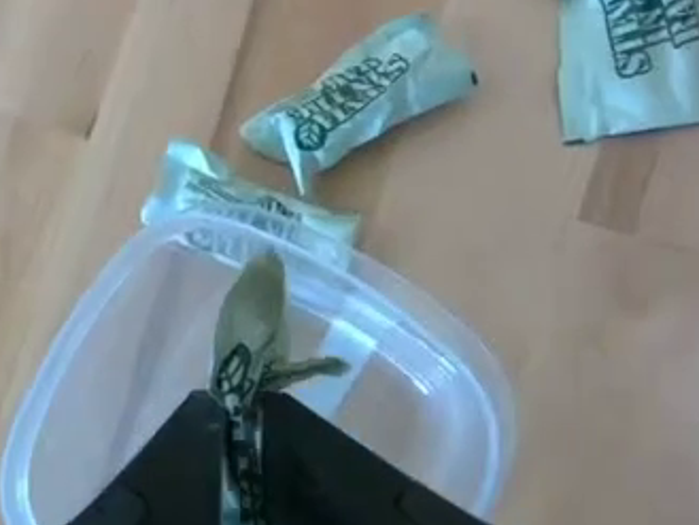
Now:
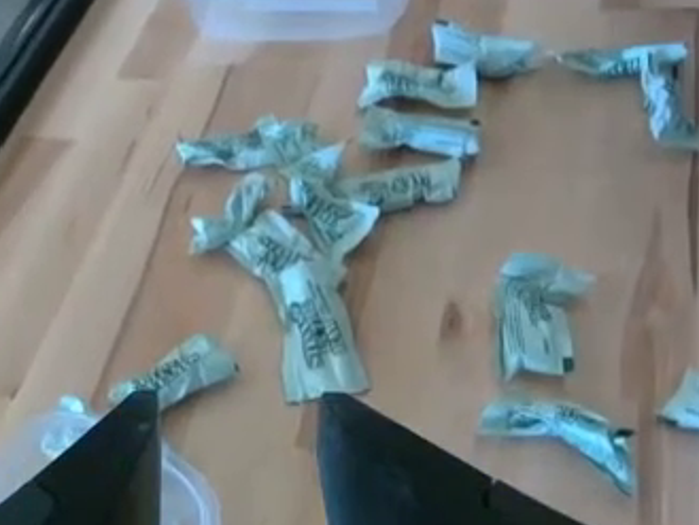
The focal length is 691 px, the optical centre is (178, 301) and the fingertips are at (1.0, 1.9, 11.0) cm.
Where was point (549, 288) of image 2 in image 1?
out of view
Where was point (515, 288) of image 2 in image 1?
out of view
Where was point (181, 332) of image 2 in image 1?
[366, 13]
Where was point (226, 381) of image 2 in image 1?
[452, 104]
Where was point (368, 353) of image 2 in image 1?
out of view
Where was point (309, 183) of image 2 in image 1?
out of view
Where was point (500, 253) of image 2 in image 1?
out of view
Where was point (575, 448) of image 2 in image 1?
out of view
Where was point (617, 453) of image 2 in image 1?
out of view
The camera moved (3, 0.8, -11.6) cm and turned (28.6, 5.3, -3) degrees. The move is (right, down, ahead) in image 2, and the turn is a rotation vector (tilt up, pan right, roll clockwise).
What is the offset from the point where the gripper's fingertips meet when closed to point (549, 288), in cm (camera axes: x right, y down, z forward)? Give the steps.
In image 1: out of view, so can't triangulate
Depth ≈ 26.5 cm
Right of the camera ≈ 14.4 cm
Down from the camera ≈ -0.5 cm
Offset = (right, down, depth) - fingertips = (14.4, -0.5, 26.5) - (1.0, 1.9, 11.0) = (13.4, -2.4, 15.5) cm
Between the fingers? no
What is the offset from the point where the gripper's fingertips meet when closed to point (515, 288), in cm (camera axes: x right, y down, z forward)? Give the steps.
In image 1: out of view, so can't triangulate
Depth ≈ 26.8 cm
Right of the camera = (x - centre x) · depth / focal length = (515 - 178) · 26.8 / 691 = 13.1 cm
Down from the camera = (y - centre y) · depth / focal length = (288 - 301) · 26.8 / 691 = -0.5 cm
Offset = (right, down, depth) - fingertips = (13.1, -0.5, 26.8) - (1.0, 1.9, 11.0) = (12.1, -2.4, 15.8) cm
Between the fingers? no
